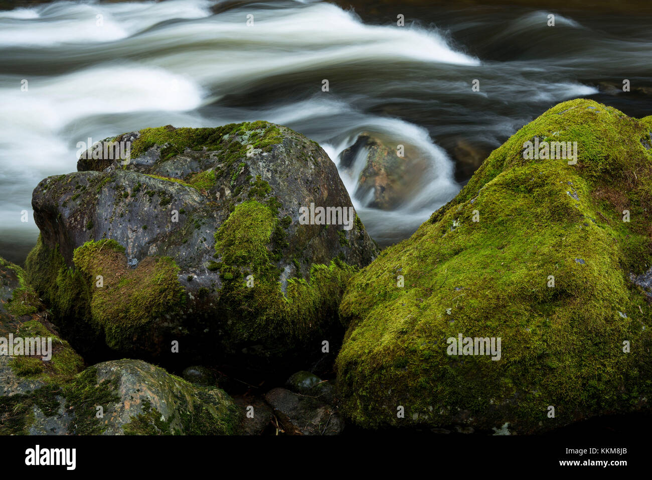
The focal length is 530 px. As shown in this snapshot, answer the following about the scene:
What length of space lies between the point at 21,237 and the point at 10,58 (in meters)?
11.6

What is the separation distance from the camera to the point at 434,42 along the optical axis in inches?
784

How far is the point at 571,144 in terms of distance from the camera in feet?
17.2

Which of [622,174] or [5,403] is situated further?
[622,174]

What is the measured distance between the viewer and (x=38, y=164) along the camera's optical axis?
13.6m

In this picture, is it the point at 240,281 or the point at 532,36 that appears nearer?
the point at 240,281

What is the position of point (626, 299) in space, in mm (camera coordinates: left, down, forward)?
(-2416, 478, 4262)

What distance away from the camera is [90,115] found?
15312 mm

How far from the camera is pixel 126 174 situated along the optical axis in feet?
20.3

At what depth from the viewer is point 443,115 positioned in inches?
575

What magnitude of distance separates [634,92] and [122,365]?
15493 mm

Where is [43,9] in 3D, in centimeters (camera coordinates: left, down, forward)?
(1296, -1057, 2431)

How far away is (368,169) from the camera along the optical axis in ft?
39.9

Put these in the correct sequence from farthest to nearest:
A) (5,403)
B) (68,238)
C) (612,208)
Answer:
(68,238), (612,208), (5,403)

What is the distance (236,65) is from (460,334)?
15.8 m

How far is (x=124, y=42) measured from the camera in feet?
67.0

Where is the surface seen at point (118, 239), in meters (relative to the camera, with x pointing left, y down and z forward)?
(2.29, 0.00, 5.85)

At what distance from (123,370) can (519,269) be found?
3333 millimetres

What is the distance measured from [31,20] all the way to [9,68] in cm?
652

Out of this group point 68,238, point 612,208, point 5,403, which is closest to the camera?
point 5,403

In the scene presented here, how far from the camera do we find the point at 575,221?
4.60m

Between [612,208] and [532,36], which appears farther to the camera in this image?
[532,36]

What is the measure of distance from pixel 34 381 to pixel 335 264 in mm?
3349
